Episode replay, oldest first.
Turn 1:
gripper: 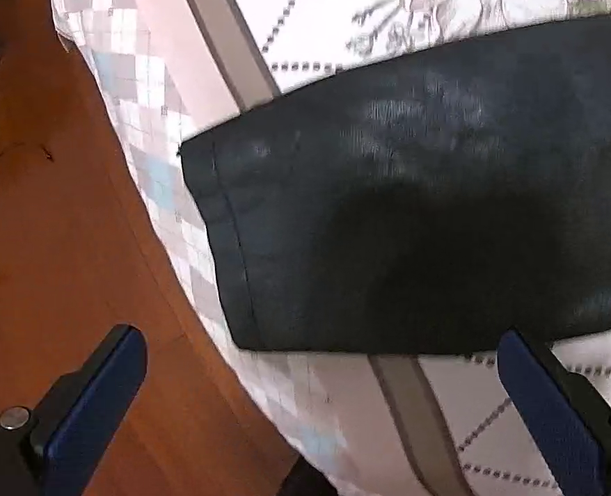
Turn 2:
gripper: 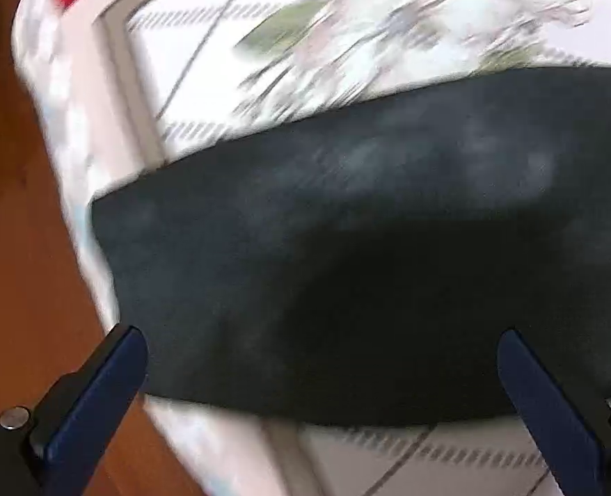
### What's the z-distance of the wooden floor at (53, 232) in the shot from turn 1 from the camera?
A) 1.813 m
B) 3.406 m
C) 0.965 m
C

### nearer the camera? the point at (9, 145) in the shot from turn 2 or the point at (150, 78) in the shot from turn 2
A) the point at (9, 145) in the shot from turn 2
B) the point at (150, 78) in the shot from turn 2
B

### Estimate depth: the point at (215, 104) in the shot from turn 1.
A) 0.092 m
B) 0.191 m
B

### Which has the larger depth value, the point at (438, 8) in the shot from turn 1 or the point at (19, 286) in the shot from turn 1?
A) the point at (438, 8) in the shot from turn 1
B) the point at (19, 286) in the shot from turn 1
B

